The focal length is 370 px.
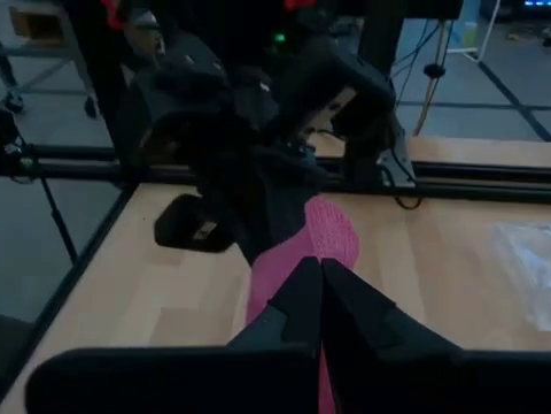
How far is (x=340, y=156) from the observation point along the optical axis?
622 millimetres

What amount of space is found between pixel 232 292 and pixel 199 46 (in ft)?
0.993

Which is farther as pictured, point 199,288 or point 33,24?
point 33,24

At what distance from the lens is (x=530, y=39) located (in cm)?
356.6

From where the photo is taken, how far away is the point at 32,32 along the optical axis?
89.72 inches

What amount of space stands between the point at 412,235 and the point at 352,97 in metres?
0.357

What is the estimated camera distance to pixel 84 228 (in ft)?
1.810

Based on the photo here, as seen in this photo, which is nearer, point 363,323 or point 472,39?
point 363,323

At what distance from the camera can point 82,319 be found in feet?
1.380

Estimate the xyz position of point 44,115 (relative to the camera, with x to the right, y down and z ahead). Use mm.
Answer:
(-1493, -590, 2421)

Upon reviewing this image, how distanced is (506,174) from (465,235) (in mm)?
161

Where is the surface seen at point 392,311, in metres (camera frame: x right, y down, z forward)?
(0.022, 0.020, 0.071)

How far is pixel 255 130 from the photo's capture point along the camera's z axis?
0.210 m

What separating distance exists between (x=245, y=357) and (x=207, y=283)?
0.433 metres

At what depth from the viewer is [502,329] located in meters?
0.398

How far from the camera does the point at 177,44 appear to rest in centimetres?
19.7

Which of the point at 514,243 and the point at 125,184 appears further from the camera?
the point at 125,184

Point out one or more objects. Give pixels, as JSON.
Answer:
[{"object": "pink fabric", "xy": [308, 248]}]
